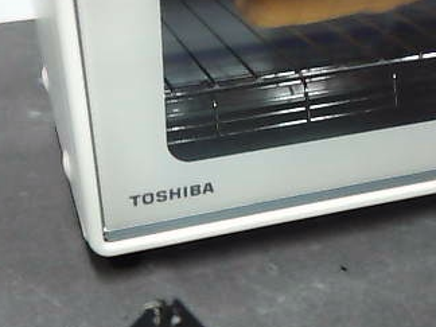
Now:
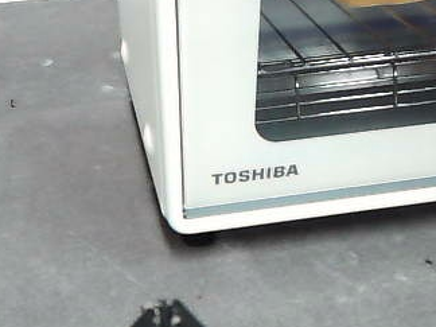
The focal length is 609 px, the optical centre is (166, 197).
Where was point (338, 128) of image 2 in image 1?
[251, 145]
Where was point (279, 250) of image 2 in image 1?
[203, 267]
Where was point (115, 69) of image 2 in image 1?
[40, 94]
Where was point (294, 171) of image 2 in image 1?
[209, 189]
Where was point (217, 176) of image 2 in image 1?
[135, 198]
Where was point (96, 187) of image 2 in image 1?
[22, 214]
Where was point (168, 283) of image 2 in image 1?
[94, 306]
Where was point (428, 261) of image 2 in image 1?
[343, 268]
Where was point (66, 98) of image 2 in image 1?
out of view
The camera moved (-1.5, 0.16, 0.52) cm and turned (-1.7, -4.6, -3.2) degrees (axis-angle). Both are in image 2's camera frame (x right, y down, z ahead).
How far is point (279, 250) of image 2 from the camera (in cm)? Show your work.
Match in image 1: (203, 267)
Lens distortion: small
Corrected for the turn = (203, 267) rotated by (1.7, 4.6, 3.2) degrees = (249, 253)
Disparity in x = 249 - 279 = -30 px
Pixels from centre = 249 - 166 = 83 px
Depth = (focal length * move right - pixels from centre * move ahead) / disparity = (609 * (-1.5) - 83 * 0.52) / (-30) = (-913.5 - 43.16) / (-30) = -956.66 / (-30) = 31.9 cm
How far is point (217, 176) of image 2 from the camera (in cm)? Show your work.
Match in image 1: (135, 198)
Lens distortion: small
Corrected for the turn = (135, 198) rotated by (1.7, 4.6, 3.2) degrees = (184, 180)
Disparity in x = 184 - 217 = -33 px
Pixels from centre = 184 - 166 = 18 px
Depth = (focal length * move right - pixels from centre * move ahead) / disparity = (609 * (-1.5) - 18 * 0.52) / (-33) = (-913.5 - 9.36) / (-33) = -922.86 / (-33) = 28.0 cm
